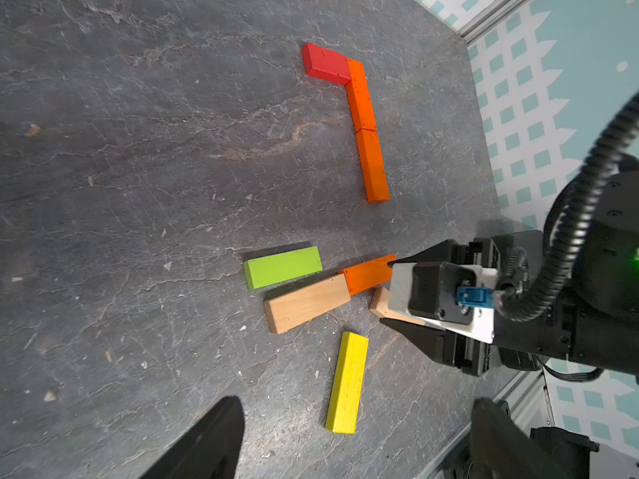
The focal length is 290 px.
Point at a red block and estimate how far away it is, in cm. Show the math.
Location: (325, 64)
Edge pixels: (302, 57), (349, 70)
Size in the image = sqrt((349 - 302)^2 + (70 - 57)^2) = 49 px
True size: about 6.2 cm
Depth = focal length * true size / size in the image = 290 * 6.2 / 49 = 36.7 cm
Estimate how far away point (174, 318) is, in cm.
21.9
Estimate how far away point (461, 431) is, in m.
0.427
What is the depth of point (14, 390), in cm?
16.3
